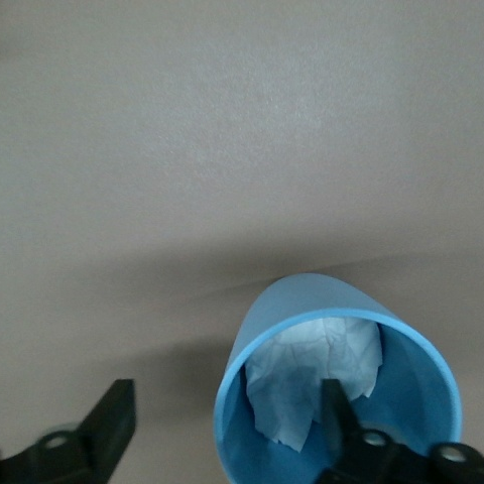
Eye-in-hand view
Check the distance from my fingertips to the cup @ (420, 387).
78 mm

